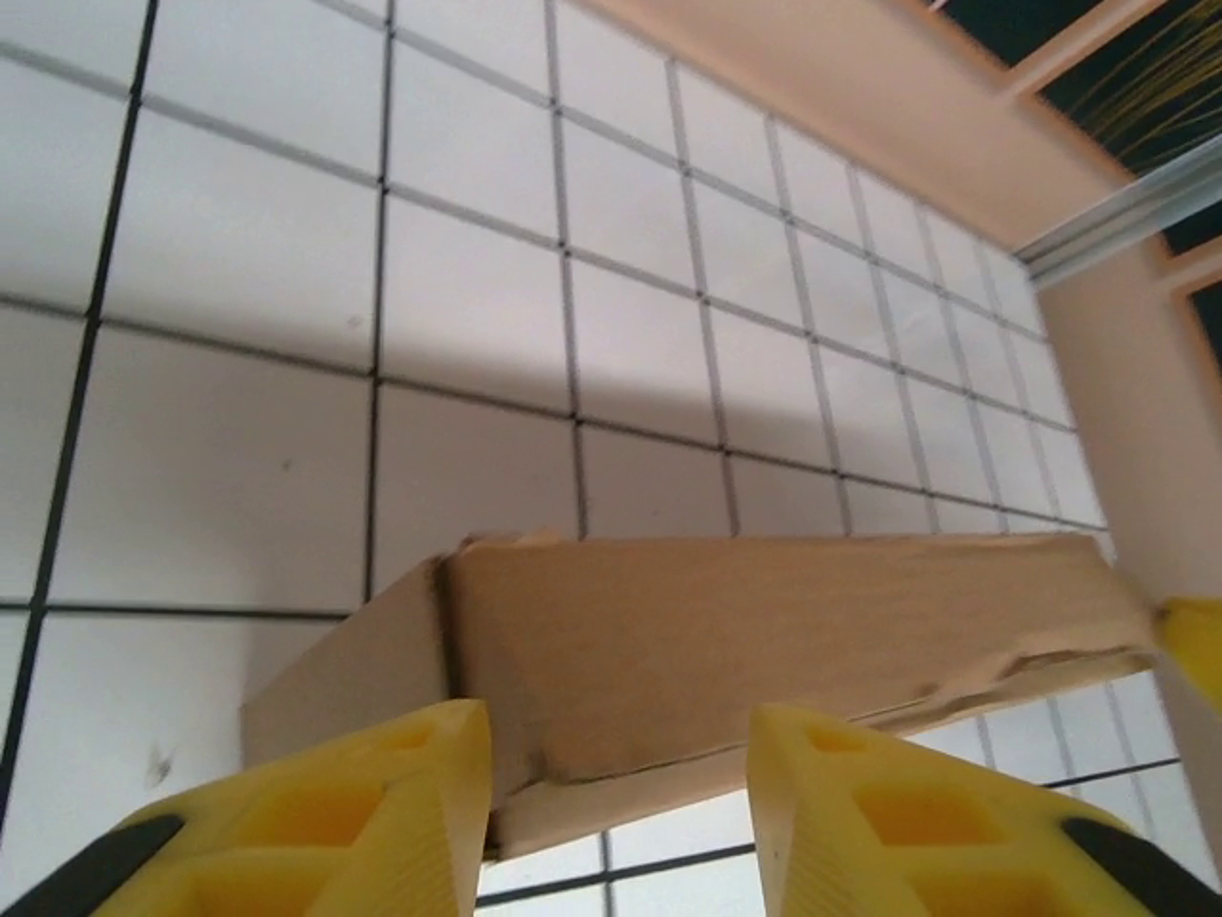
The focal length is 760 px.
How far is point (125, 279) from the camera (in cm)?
27.0
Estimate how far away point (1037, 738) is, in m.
0.517
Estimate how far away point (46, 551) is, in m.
0.230
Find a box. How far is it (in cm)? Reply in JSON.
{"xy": [621, 660], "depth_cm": 13.6}
